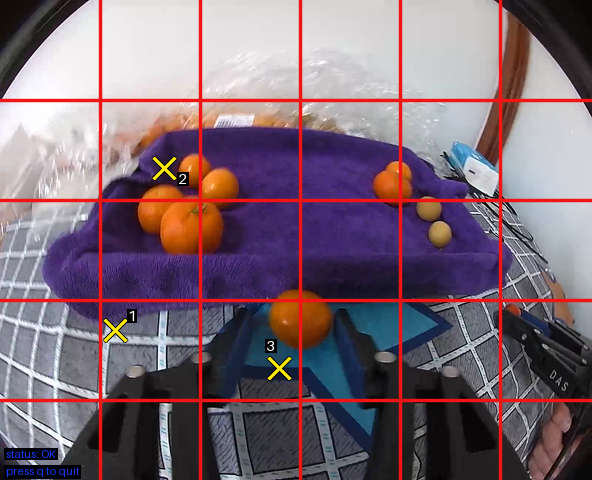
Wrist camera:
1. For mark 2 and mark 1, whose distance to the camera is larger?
Mark 2.
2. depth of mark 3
~4.3in.
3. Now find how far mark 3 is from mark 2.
~8.0in.
